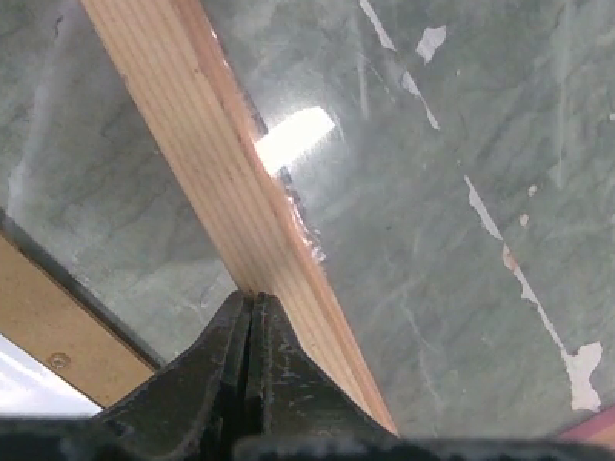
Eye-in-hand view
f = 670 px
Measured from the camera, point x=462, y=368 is 8 inches away.
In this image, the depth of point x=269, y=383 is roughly 4 inches.
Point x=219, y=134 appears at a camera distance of 5 inches.
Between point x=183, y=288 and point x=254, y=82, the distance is 2 inches.
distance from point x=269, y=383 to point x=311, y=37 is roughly 3 inches
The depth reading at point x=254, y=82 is 6 inches.
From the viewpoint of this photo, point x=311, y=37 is 6 inches away.
